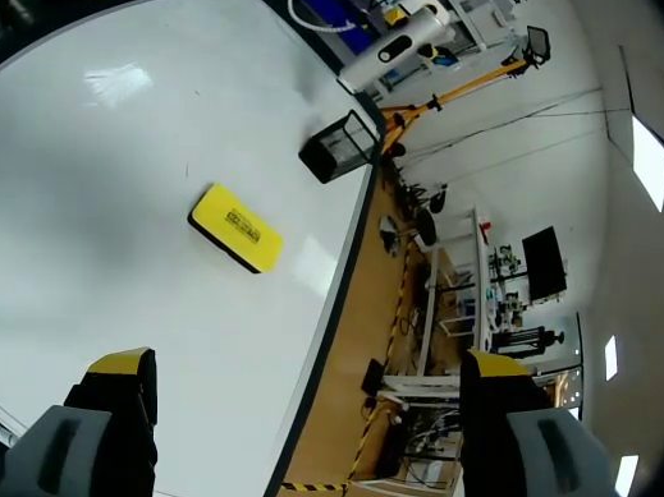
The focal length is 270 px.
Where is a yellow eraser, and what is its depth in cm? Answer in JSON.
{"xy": [232, 226], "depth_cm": 28.5}
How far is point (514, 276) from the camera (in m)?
1.95
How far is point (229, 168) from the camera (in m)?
0.33
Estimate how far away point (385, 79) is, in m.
1.84
